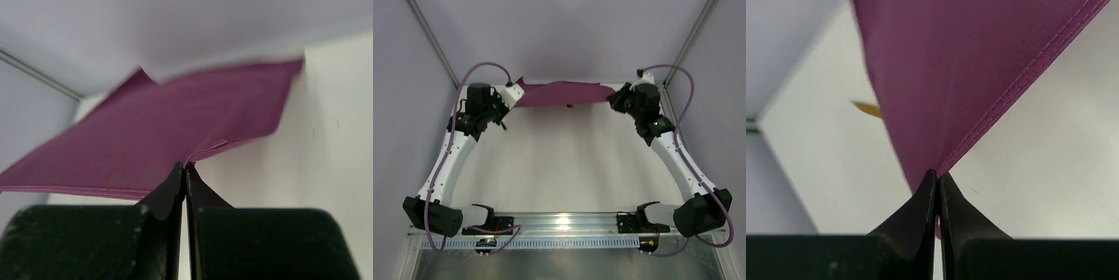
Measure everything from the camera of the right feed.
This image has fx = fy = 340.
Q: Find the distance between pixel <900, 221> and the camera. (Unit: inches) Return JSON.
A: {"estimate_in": 3.6}
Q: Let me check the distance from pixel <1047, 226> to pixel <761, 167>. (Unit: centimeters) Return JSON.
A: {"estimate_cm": 49.7}
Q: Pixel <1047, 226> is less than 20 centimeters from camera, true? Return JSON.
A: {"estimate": false}
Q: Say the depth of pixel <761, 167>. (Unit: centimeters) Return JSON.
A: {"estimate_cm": 61.7}
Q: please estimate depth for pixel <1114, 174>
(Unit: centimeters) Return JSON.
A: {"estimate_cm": 36.6}
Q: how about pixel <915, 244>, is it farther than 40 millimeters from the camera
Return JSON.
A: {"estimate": true}
